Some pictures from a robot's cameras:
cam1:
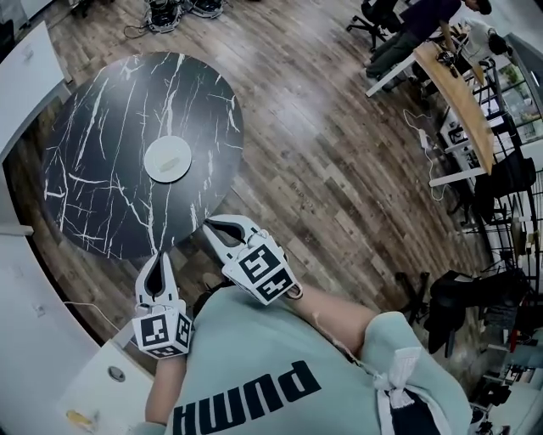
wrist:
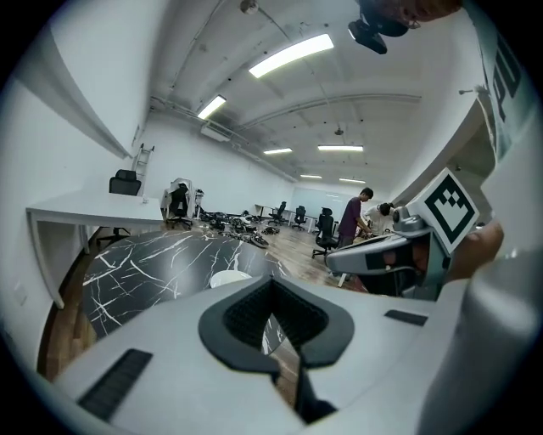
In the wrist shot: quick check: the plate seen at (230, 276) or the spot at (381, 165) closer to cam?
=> plate seen at (230, 276)
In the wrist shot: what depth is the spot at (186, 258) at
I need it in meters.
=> 0.46
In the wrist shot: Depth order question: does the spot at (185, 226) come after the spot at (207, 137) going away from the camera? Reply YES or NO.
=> NO
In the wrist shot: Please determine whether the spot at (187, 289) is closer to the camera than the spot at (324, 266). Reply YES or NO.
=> YES
